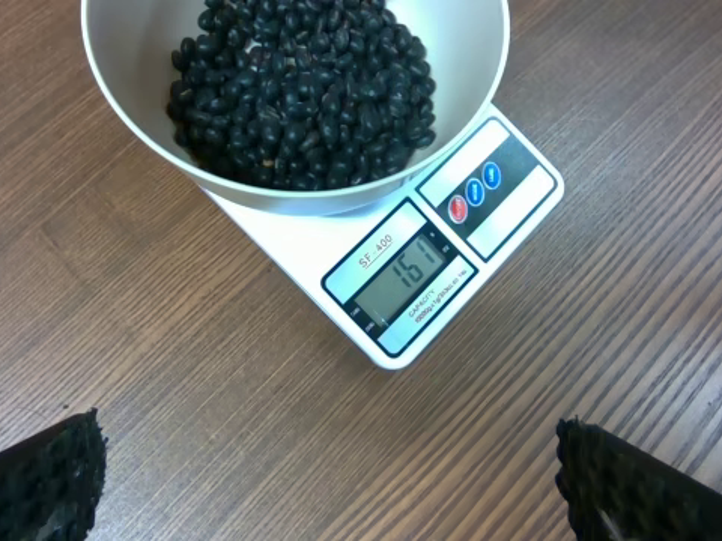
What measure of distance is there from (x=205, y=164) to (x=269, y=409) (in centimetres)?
12.7

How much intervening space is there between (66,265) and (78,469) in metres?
0.208

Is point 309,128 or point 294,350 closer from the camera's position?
point 309,128

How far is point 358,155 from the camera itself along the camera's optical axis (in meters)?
0.224

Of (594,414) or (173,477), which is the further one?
(594,414)

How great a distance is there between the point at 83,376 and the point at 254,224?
0.118 meters

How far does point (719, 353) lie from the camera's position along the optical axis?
0.288m

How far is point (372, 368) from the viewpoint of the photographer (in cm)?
26.3

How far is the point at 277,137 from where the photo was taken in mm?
217

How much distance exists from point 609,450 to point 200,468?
0.691 ft

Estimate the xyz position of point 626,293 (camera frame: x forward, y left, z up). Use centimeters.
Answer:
(29.0, -15.5, -1.4)

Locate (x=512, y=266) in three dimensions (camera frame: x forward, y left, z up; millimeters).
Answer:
(285, -87, 2)

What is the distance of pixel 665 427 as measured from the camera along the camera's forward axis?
0.898 ft

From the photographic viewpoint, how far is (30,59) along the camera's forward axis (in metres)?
0.283

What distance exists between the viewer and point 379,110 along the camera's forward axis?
0.231 meters

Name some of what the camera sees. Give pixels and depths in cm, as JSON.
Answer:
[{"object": "white bowl", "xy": [125, 60], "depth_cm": 19.7}, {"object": "scale", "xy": [519, 203], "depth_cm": 27.5}]

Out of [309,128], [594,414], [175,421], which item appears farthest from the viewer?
[594,414]

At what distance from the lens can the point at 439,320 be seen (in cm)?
25.6
